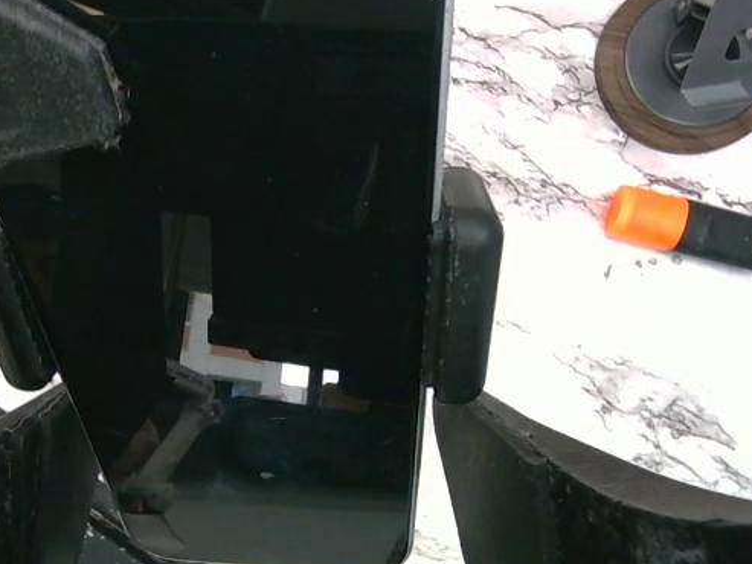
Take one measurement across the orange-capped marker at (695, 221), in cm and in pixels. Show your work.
Real span ≈ 2.6 cm
Edges: (688, 255), (699, 203)
Apparent span = √((699 - 688)² + (255 - 203)²) = 53 px
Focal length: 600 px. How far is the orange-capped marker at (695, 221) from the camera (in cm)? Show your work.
Depth = focal length · real span / apparent span = 600 · 2.6 / 53 = 29.4 cm
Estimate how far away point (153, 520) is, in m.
0.14
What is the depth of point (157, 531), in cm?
14.3
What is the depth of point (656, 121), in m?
0.30
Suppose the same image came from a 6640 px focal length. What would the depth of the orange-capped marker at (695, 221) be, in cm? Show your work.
Depth = focal length · real span / apparent span = 6640 · 2.6 / 53 = 325.7 cm
